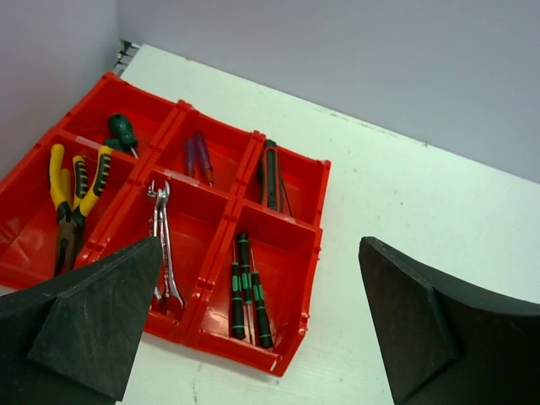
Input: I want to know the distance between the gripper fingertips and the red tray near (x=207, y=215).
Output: 12.3 in
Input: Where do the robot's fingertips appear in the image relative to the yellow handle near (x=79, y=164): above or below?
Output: below
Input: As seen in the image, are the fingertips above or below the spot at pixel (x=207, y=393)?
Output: above
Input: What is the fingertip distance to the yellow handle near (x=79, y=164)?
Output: 13.6 in
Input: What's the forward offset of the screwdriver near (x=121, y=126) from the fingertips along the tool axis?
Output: 12.5 in
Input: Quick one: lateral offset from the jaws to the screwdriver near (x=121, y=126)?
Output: 8.6 in to the left
